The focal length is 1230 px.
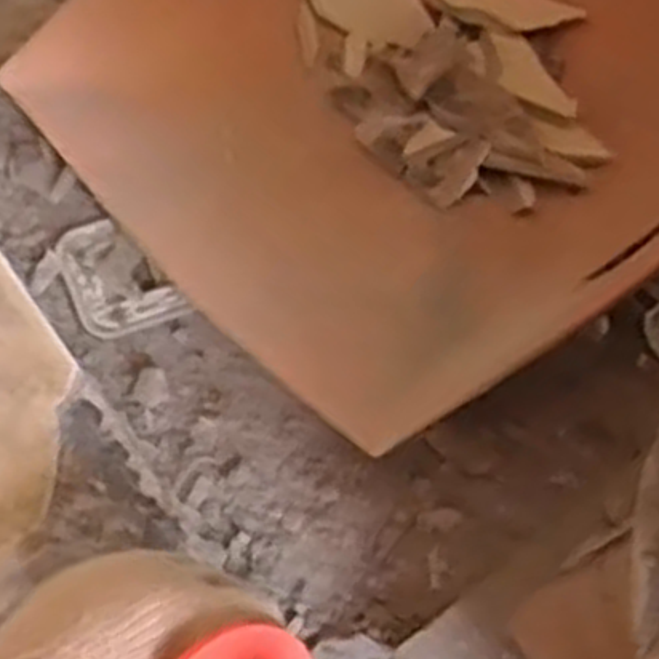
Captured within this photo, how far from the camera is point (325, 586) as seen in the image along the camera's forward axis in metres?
0.669

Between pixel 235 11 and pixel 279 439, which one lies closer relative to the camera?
pixel 279 439

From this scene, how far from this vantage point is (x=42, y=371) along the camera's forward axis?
24.39 inches

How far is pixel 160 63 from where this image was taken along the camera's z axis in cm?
83.4

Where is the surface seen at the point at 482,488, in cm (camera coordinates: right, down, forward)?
(8.7, 9.1, 70.8)

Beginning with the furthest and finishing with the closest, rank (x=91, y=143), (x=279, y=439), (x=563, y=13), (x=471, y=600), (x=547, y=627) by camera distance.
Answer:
1. (x=563, y=13)
2. (x=91, y=143)
3. (x=279, y=439)
4. (x=471, y=600)
5. (x=547, y=627)

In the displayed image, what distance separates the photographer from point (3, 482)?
1.941 feet

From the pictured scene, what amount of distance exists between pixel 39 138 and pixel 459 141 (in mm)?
280

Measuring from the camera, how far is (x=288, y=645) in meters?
0.464

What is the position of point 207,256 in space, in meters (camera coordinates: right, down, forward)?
(-0.077, -0.045, 0.772)

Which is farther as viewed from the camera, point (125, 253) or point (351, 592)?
point (125, 253)

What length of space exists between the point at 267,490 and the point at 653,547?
1.048 ft

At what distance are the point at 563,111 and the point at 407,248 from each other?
0.540 feet

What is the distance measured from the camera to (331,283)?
2.538ft

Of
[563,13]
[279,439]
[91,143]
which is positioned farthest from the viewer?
[563,13]

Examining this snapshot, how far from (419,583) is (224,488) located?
4.77 inches

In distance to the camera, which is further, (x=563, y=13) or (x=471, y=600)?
(x=563, y=13)

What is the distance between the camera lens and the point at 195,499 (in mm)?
687

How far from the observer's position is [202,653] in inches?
17.18

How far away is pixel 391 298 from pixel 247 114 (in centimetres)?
17.1

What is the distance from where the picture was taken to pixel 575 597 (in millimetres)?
554

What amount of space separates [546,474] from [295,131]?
286 millimetres

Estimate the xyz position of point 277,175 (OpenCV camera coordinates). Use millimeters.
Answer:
(-35, -101, 817)
